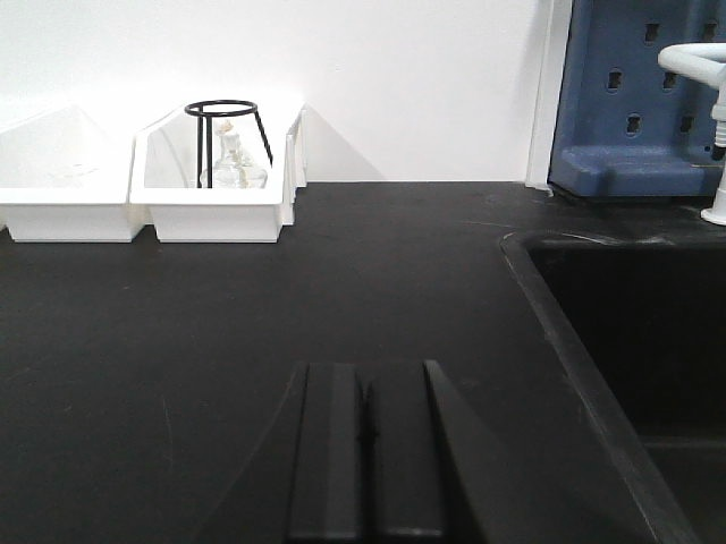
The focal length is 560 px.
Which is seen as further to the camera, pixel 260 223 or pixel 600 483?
pixel 260 223

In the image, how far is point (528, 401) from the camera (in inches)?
14.72

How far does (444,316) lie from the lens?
47.1cm

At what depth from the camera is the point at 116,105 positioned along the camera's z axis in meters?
0.753

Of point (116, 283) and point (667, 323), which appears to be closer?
point (116, 283)

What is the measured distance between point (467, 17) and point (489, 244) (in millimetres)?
305

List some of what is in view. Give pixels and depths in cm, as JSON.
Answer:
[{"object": "recessed black sink", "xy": [646, 340], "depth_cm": 64.6}]

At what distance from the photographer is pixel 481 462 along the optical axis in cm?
7.9

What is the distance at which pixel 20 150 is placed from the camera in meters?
0.631

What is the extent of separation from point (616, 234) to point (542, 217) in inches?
3.34

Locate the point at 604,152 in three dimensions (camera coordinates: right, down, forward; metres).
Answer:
(0.314, -0.131, 0.733)

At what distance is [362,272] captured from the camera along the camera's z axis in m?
0.544

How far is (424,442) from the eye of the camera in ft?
0.291

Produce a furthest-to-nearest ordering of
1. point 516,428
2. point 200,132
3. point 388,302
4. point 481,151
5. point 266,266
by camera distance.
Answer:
point 481,151
point 200,132
point 266,266
point 388,302
point 516,428

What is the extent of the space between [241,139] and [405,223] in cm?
21.5

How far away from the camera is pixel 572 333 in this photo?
44.7 centimetres

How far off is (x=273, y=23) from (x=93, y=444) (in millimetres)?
553

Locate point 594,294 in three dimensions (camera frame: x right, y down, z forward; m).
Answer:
(0.257, 0.045, 0.623)
